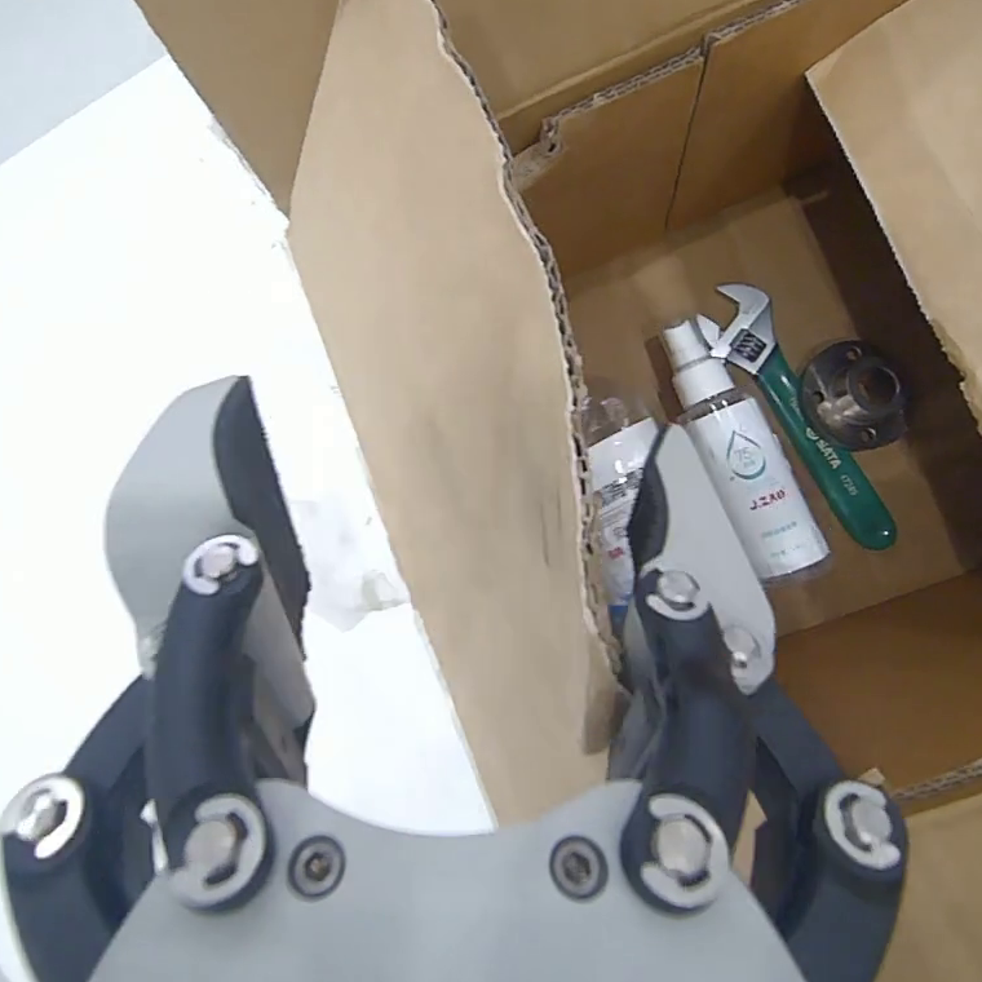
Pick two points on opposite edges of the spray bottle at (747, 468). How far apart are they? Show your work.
Real size ≈ 13.4 cm
Edges: (677, 324), (800, 575)
Apparent size = sqrt((800 - 677)^2 + (575 - 324)^2) = 280 px
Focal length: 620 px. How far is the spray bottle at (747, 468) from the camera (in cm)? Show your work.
Depth = focal length * real size / apparent size = 620 * 13.4 / 280 = 29.7 cm
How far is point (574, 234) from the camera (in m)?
0.29
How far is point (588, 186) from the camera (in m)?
0.25
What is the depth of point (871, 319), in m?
0.32
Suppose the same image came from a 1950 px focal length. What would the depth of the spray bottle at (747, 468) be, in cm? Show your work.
Depth = focal length * real size / apparent size = 1950 * 13.4 / 280 = 93.3 cm
